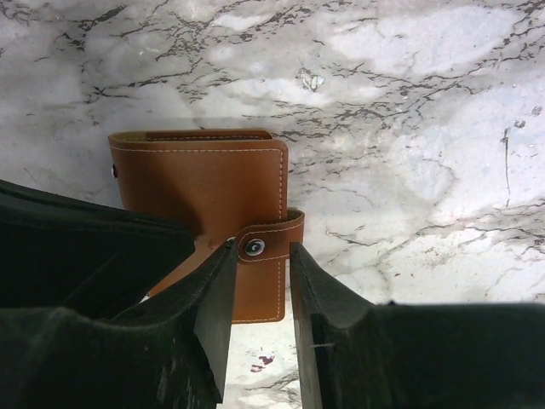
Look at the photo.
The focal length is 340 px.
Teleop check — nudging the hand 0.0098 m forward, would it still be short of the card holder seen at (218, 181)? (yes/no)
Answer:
Yes
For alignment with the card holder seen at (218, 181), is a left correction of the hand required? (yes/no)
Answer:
Yes
